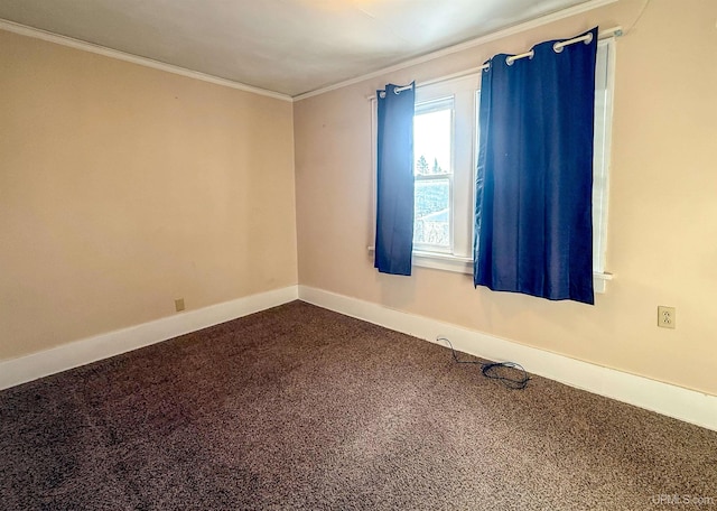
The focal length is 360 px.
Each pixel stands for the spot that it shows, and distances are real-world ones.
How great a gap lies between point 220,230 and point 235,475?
235 cm

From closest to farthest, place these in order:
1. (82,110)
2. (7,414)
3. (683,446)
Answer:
1. (683,446)
2. (7,414)
3. (82,110)

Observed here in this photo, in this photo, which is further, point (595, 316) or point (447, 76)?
point (447, 76)

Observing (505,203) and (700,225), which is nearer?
(700,225)

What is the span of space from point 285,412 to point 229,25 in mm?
2379

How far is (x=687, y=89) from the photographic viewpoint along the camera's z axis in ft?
5.93

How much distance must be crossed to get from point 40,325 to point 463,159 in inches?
126

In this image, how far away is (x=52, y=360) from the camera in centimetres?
251

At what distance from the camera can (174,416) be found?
6.60 feet

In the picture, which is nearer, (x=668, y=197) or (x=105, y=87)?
(x=668, y=197)

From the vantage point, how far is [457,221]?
272 centimetres

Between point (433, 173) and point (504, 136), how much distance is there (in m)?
0.65

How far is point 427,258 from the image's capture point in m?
2.93

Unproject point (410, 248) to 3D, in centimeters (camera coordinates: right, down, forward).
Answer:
(43, -6, 294)

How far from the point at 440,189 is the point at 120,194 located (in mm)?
2495

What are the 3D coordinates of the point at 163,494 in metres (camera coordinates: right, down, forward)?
(-0.81, 0.99, 1.48)

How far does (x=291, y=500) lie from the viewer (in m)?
1.45

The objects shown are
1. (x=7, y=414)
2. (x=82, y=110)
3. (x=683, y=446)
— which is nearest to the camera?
(x=683, y=446)

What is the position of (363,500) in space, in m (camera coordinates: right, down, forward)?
(0.02, 0.99, 1.45)

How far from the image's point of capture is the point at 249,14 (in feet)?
6.87

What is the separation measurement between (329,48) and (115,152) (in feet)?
5.89

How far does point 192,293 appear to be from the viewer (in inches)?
129

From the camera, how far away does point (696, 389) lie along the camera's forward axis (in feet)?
6.26
